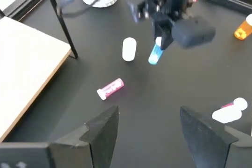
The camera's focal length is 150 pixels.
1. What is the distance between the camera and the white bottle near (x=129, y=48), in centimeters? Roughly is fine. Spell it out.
Thirty-seven centimetres.
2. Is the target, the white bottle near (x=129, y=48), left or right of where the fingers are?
Left.
